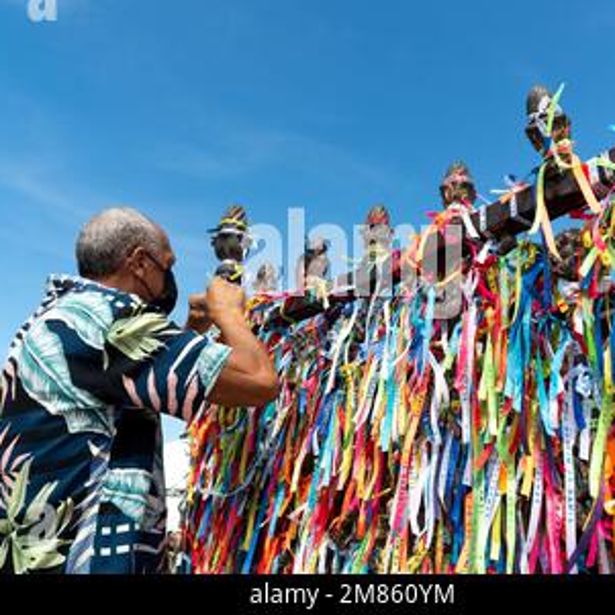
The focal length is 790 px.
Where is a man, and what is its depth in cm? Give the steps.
Location: (109, 405)
Edges: (35, 569), (170, 246)
Span in the image = sqrt((170 - 35)**2 + (569 - 246)**2) = 350 px
Real span ~ 75.0 cm
Depth = focal length * real span / span in the image = 790 * 75.0 / 350 = 169.3 cm
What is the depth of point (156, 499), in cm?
175.9
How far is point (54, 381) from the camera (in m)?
1.699
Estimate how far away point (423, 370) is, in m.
2.053
